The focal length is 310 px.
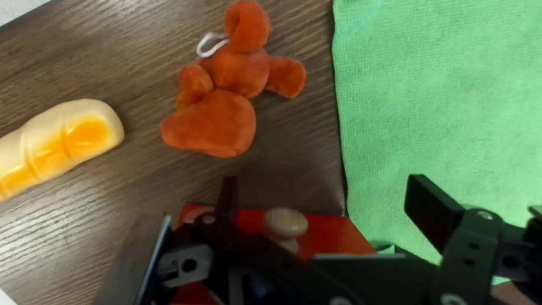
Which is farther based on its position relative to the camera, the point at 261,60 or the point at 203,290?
the point at 261,60

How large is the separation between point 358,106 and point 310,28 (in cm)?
5.7

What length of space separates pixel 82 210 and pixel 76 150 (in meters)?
0.058

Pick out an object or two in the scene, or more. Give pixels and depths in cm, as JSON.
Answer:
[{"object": "orange-brown plush toy", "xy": [225, 93], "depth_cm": 16.0}, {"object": "pale rounded knob", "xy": [286, 222], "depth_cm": 18.1}]

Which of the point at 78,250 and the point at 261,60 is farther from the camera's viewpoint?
the point at 78,250

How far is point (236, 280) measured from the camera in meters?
0.096

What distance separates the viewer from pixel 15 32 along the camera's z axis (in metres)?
0.169

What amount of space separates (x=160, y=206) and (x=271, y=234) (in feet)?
0.271

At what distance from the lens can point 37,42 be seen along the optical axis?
0.172 meters

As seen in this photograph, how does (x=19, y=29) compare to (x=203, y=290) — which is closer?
(x=203, y=290)

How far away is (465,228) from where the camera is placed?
0.334 feet

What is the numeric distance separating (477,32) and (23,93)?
269mm

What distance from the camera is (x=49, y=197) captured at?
0.665 ft

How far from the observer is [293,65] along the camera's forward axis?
0.567 ft

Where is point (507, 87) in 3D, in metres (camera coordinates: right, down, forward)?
(0.151, -0.042, 0.198)

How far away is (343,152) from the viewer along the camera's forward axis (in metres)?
0.208

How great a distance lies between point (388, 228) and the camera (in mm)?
229

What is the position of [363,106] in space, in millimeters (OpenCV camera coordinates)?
(59, -30, 197)
